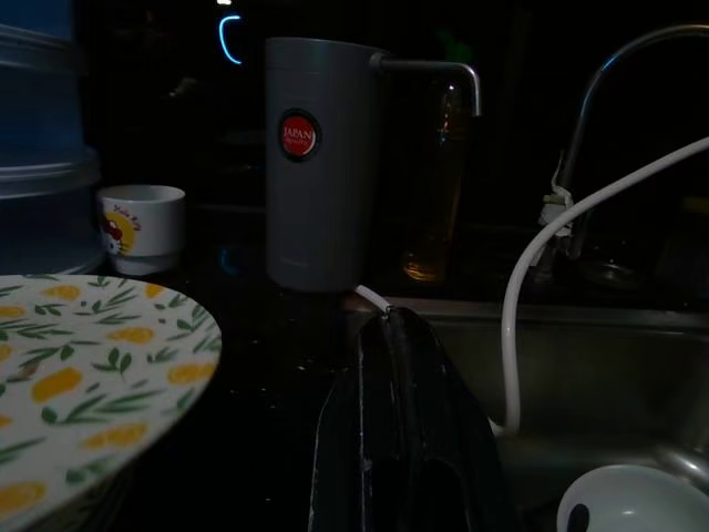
- So how far away from us is the red label at <299, 132> in this picture?
- Approximately 410 mm
- For a 77 mm opening, is the red label at <299, 132> narrow enough? (yes/no)
- Yes
- As seen in the photo, which lies farther from the camera: the small cup at <141, 215> or the tap at <569, 244>?
- The tap
